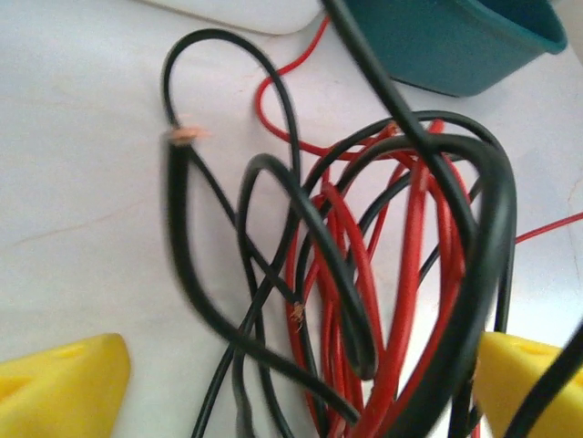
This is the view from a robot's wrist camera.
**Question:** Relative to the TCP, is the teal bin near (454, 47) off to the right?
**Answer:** yep

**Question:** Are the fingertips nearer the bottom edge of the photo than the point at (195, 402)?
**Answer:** nope

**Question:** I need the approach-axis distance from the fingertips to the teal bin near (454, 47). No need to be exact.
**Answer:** ~6 in

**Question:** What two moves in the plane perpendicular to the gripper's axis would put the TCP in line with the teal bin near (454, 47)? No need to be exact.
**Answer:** 4 in right, 3 in up

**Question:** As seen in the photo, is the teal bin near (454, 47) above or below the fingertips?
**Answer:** above

